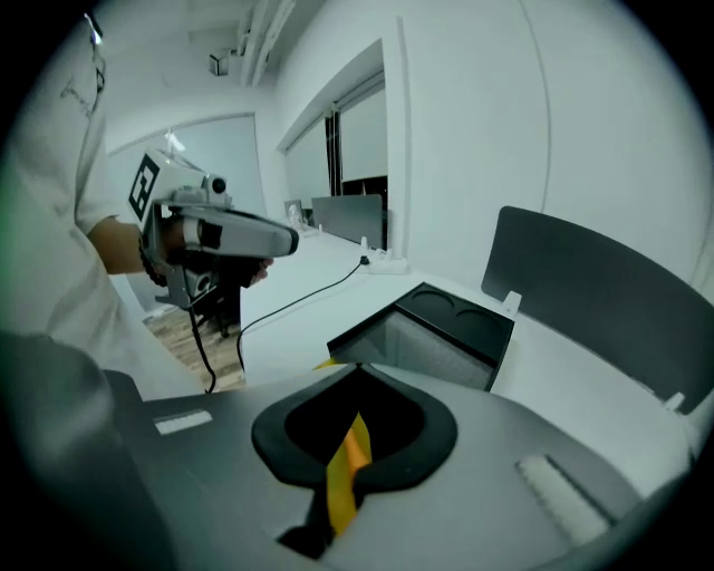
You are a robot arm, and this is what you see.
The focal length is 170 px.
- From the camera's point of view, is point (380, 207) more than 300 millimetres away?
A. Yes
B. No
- A
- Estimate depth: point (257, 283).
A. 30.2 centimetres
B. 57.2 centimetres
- B
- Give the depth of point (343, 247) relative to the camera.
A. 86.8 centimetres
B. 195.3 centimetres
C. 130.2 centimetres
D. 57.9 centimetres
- A
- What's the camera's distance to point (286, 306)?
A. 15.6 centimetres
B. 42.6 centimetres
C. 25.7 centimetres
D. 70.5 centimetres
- B
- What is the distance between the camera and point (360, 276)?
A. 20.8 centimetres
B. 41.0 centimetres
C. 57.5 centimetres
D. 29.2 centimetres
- C
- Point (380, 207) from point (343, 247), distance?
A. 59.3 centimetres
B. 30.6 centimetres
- B
